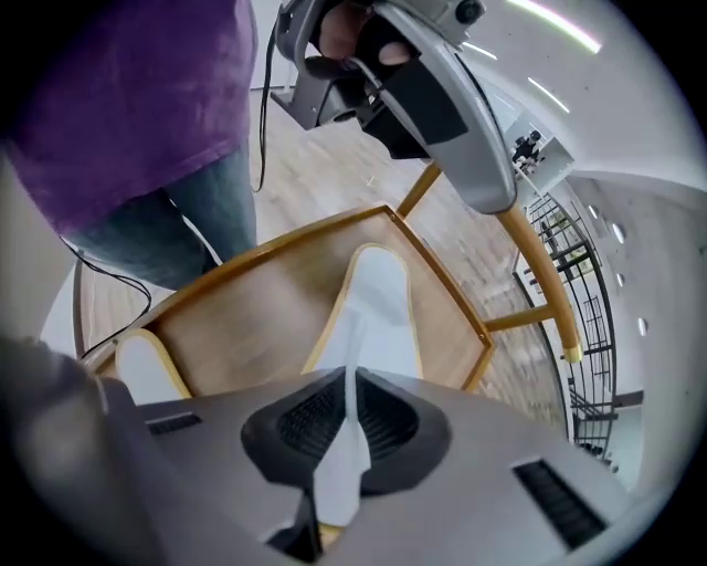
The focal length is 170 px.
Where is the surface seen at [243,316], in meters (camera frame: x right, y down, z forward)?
(-0.107, 0.029, 0.148)

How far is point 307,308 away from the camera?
16.9 cm

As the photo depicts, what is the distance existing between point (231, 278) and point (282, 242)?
69 mm

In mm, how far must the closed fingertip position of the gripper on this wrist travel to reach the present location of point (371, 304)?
91

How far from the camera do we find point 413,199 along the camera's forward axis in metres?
0.231

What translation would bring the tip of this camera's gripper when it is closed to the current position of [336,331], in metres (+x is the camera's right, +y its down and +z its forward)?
(-0.008, -0.010, 0.055)

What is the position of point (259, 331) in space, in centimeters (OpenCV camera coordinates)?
(-9.0, 4.2, 14.7)

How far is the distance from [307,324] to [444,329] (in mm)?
181

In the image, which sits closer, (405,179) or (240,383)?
(240,383)

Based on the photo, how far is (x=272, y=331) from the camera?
0.496ft

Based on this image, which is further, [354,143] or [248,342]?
[354,143]

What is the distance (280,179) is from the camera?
1166 mm

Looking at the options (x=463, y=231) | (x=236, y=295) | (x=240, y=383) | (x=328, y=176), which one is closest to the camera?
(x=240, y=383)

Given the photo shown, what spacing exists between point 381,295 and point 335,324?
6.6 cm

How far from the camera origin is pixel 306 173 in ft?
4.164

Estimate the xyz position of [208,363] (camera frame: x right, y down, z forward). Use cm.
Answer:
(-13.7, 7.2, 12.2)

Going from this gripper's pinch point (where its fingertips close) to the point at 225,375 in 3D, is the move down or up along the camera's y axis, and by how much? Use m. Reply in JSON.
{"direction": "down", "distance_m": 0.029}

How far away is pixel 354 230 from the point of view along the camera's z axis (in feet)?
0.743

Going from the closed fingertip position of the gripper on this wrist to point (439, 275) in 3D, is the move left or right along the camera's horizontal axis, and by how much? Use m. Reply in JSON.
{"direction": "right", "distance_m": 0.142}

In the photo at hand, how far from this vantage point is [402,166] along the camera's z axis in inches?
69.55

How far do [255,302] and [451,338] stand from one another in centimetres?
24.9

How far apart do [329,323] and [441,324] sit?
15.4 centimetres

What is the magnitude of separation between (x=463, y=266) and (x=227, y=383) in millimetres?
1668

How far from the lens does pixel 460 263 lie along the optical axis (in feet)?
4.378

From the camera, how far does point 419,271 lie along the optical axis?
23.6 centimetres

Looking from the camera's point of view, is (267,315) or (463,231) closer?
(267,315)

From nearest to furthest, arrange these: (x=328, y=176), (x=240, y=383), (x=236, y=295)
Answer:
(x=240, y=383) → (x=236, y=295) → (x=328, y=176)
